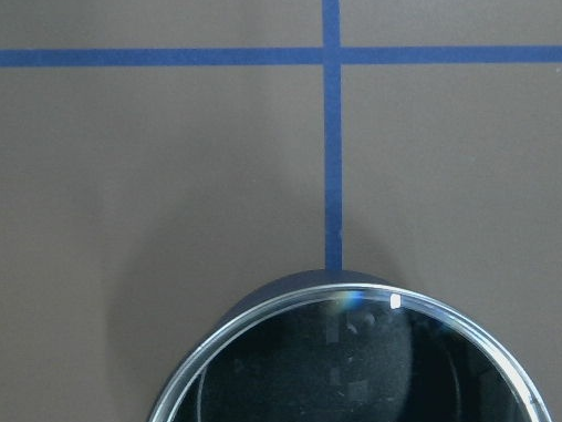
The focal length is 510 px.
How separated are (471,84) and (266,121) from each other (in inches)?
4.81

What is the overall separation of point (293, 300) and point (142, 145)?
0.141 metres

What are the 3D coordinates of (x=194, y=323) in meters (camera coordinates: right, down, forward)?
(-0.050, 0.065, 0.301)

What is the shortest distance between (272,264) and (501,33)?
0.623ft

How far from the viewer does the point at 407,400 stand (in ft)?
0.964

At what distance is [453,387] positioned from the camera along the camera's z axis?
11.53 inches

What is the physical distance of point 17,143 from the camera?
0.299 metres

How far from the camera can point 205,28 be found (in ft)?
0.970

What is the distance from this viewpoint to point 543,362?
0.985 ft

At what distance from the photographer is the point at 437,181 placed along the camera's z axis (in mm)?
297

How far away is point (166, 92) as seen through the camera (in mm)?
297

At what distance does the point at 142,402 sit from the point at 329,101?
0.674ft

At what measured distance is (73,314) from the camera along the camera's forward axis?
0.989 ft

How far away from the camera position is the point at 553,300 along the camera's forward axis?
299 millimetres

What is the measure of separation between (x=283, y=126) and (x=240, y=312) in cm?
12.4

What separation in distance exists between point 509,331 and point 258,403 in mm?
153

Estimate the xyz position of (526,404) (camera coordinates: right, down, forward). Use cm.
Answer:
(10.2, 8.1, 21.2)

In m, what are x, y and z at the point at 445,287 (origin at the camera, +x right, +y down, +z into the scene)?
(0.096, 0.045, 0.299)
